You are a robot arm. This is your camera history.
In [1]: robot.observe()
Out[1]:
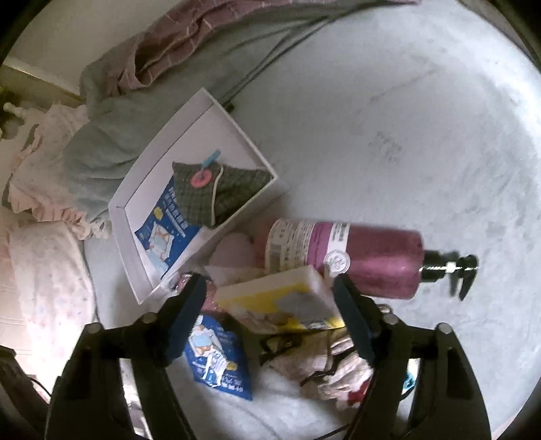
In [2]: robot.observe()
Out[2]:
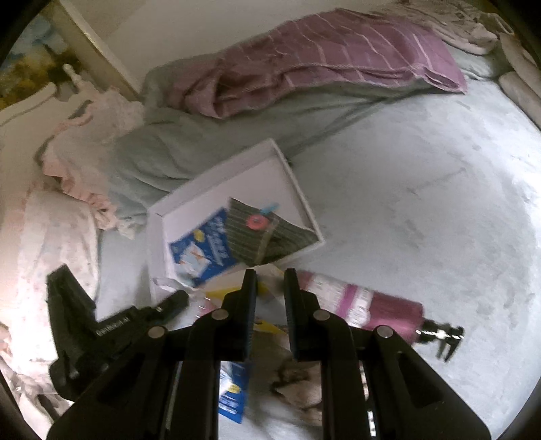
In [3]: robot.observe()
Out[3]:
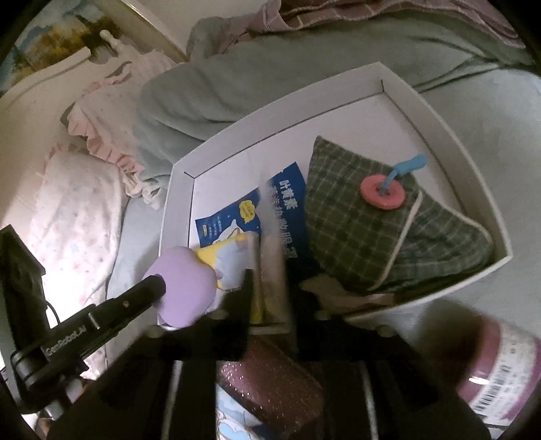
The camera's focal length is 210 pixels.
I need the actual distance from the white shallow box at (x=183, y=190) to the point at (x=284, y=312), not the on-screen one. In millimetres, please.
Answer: My estimate is 197mm.
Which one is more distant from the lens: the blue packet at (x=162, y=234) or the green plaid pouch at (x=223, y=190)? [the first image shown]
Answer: Probably the blue packet.
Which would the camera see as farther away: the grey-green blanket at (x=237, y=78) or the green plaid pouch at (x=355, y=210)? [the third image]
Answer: It would be the grey-green blanket.
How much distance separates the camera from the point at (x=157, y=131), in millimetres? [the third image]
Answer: 254mm from the camera.
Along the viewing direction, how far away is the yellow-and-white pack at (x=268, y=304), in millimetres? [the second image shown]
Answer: Maybe 125mm.
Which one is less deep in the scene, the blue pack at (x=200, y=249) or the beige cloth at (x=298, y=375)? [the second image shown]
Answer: The beige cloth is closer to the camera.
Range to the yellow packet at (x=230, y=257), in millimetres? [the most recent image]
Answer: Estimated at 154mm.
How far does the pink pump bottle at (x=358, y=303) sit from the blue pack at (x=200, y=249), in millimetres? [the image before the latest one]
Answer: Straight line: 247mm.
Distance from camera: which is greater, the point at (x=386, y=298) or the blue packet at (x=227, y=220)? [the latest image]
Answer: Probably the blue packet at (x=227, y=220).
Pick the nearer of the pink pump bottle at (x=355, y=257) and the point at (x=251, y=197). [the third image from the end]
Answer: The nearer one is the pink pump bottle at (x=355, y=257).
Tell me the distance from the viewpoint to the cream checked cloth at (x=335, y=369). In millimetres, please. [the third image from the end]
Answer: It's roughly 115mm from the lens.
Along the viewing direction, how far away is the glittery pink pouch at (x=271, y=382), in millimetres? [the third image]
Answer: The glittery pink pouch at (x=271, y=382) sits about 104mm away.
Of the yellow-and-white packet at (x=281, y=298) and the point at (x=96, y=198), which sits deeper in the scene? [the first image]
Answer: That's the point at (x=96, y=198).
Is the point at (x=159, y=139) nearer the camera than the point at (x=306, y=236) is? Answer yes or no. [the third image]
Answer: No.
